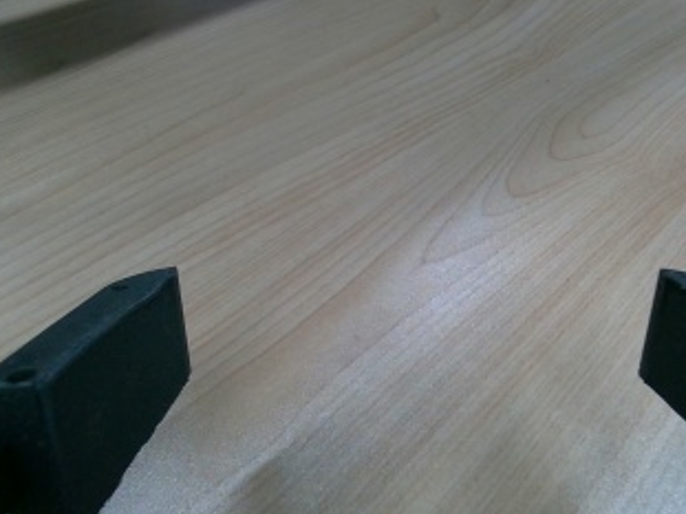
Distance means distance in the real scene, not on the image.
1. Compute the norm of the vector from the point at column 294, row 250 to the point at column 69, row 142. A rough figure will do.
9 centimetres
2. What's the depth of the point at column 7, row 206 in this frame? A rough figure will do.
14 centimetres
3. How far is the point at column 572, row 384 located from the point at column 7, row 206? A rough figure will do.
15 centimetres
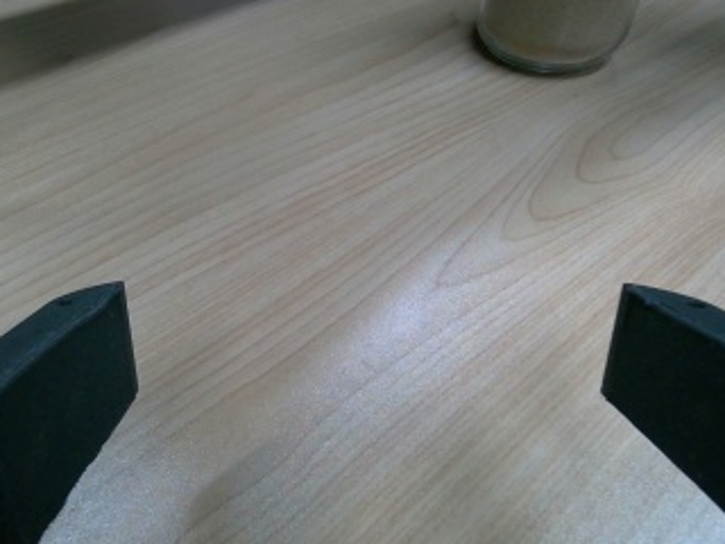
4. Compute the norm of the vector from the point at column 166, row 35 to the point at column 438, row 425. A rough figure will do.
19 centimetres
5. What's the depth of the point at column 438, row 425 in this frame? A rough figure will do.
10 centimetres
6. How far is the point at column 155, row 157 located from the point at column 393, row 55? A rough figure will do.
10 centimetres
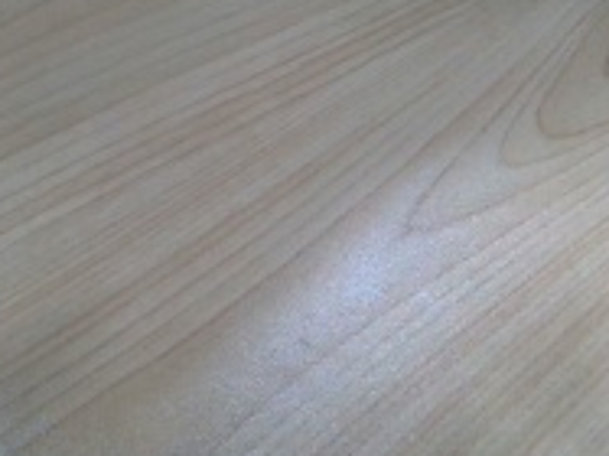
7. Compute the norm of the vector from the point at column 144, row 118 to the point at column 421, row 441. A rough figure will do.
8 centimetres
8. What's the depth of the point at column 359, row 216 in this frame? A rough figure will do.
12 centimetres
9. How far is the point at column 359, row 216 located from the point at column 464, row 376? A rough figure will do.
3 centimetres
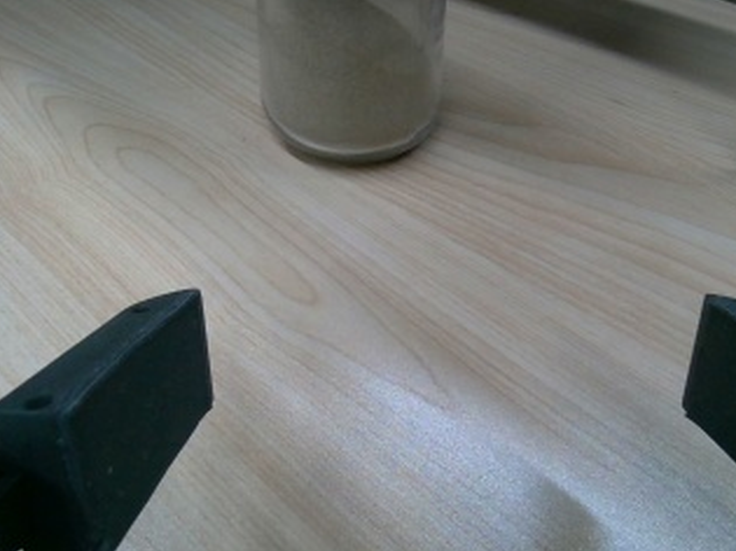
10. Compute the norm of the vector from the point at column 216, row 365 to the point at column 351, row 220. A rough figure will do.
6 centimetres
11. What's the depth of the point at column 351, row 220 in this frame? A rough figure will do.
16 centimetres
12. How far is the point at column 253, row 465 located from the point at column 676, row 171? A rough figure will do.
18 centimetres
